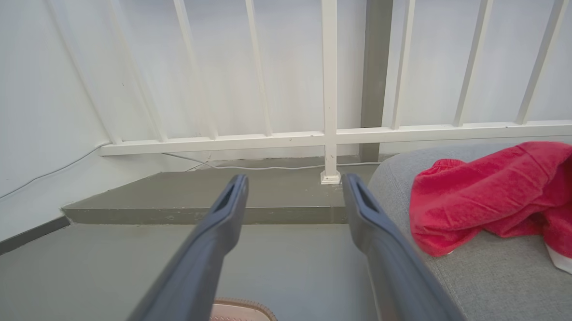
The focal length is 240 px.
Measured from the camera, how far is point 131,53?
0.691 meters

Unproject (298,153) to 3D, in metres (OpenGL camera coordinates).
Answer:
(0.054, 0.028, -1.020)

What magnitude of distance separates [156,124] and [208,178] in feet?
0.917

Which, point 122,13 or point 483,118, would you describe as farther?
point 483,118

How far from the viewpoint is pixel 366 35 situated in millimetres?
800

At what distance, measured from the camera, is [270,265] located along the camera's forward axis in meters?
0.653

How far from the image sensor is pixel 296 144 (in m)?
0.785

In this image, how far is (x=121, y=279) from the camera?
65.5 centimetres

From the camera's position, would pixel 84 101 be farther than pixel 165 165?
No

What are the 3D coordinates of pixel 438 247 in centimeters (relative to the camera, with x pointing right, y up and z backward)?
(17.4, -10.0, -26.8)

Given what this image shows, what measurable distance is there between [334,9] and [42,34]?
0.864 m

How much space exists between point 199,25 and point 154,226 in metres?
0.749

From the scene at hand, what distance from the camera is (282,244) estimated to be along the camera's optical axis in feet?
2.338

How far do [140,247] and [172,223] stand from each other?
0.121 m

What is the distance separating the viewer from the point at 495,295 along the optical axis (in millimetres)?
215

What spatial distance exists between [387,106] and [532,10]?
0.495 m

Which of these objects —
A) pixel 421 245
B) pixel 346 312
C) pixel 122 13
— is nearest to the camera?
pixel 421 245

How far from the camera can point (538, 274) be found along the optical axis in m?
0.213

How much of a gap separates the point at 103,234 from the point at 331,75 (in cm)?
95.2

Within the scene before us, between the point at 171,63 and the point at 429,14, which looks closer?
the point at 429,14

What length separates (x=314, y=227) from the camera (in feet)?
2.478

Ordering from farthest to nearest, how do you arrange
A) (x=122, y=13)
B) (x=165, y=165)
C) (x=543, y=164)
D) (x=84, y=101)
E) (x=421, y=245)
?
(x=165, y=165), (x=84, y=101), (x=122, y=13), (x=421, y=245), (x=543, y=164)

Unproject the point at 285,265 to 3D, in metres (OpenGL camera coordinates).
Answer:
(-0.003, -0.289, -0.646)
